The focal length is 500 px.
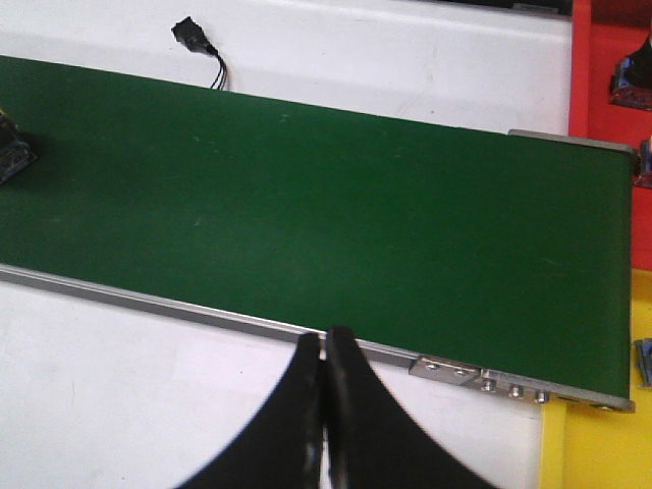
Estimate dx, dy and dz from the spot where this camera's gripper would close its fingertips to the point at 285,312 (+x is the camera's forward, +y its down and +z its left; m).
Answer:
(0.173, 0.014, 0.024)

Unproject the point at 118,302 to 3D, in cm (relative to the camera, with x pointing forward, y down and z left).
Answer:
(33.6, 4.6, 13.6)

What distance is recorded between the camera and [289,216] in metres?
0.31

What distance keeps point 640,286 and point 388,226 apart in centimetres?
17.9

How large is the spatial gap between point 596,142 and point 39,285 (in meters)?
0.38

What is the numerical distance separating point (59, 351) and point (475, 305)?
0.29 meters

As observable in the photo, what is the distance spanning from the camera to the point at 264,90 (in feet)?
1.42

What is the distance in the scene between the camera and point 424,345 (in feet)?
0.92

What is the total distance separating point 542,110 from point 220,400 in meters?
0.33

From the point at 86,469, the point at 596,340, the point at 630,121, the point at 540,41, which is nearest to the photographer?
the point at 596,340

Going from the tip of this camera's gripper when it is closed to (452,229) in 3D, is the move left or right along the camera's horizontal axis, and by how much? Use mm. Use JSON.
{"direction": "right", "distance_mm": 75}

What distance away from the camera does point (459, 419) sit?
12.94 inches

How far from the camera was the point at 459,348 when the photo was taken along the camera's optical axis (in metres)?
0.28

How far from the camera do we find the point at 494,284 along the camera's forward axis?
29.0 cm

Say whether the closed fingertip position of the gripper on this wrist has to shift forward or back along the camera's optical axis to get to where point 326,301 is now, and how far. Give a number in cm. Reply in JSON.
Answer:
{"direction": "forward", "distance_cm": 17.5}

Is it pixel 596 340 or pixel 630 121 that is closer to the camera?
pixel 596 340

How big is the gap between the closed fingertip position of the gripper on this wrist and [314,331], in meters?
0.17

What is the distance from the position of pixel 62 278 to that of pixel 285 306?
0.448 feet

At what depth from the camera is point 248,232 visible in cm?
31.0

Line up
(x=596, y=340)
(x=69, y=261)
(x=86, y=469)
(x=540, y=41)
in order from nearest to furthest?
(x=596, y=340)
(x=69, y=261)
(x=86, y=469)
(x=540, y=41)

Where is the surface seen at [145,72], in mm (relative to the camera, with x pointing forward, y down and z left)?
(447, -142, 157)

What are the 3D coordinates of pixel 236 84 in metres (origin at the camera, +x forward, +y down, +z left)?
(0.437, -0.129, 0.075)

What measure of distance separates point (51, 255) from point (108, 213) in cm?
4.1

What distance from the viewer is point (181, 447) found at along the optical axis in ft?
1.09

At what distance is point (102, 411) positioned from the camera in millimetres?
343

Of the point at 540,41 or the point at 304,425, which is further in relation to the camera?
the point at 540,41
